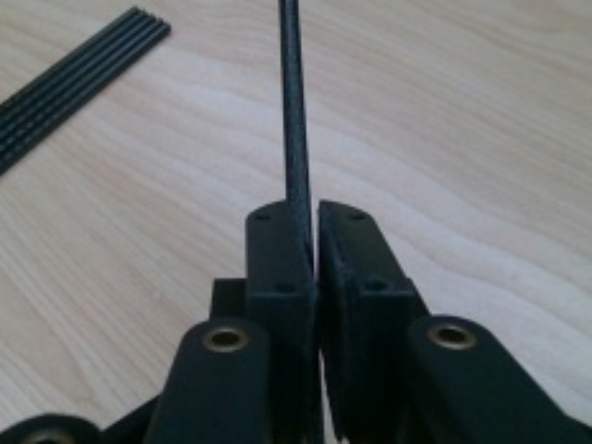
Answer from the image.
Does the gap between the lens and the point at (37,65) exceed 10 cm?
(A) No
(B) Yes
Answer:
B
Say the depth of the point at (475,266).
(A) 10.0 cm
(B) 71.0 cm
(C) 19.2 cm
(D) 36.9 cm
Answer:
C
Compare the point at (195,1) with the point at (292,317): which one is closer to the camera?
(A) the point at (195,1)
(B) the point at (292,317)
Answer:
B
